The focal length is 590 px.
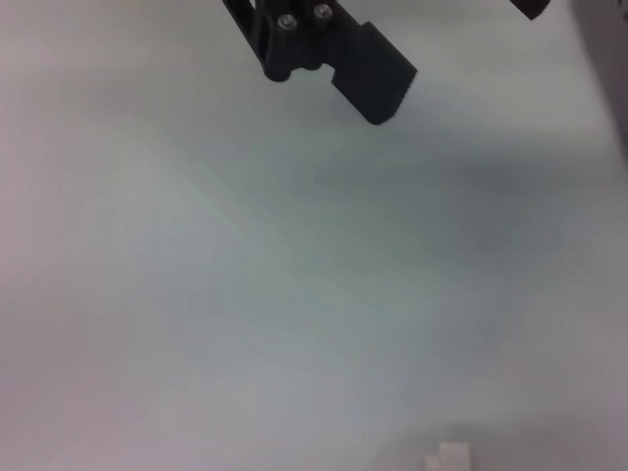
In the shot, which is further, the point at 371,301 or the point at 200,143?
the point at 200,143

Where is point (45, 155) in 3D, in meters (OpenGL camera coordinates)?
(-0.123, 0.037, -0.270)

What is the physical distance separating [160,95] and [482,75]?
15.6 cm

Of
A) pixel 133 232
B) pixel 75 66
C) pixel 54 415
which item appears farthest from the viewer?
pixel 75 66

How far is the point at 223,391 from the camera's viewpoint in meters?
0.22

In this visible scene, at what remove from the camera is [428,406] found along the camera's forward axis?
0.712 ft

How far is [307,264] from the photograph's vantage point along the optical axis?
24.4 cm

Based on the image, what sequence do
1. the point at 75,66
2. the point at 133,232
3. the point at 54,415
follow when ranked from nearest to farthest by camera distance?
the point at 54,415 < the point at 133,232 < the point at 75,66

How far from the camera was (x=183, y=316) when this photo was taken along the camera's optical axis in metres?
0.23

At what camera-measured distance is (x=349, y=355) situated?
0.23 metres

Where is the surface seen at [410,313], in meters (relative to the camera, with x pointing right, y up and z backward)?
(0.036, -0.030, -0.234)

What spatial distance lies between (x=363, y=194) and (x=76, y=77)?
15.3 cm

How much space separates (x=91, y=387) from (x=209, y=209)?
0.277 ft

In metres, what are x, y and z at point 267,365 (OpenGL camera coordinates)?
(-0.020, -0.048, -0.224)

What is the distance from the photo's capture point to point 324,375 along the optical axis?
22.2cm

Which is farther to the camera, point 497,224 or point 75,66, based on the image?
point 75,66

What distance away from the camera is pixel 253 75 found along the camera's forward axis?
29.3 cm

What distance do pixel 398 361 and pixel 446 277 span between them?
0.135 feet

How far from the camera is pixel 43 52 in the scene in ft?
0.98

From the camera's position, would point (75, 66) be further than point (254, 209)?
Yes

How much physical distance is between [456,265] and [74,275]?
0.15 metres

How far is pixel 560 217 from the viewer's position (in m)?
0.26

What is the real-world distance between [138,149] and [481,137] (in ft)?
0.51
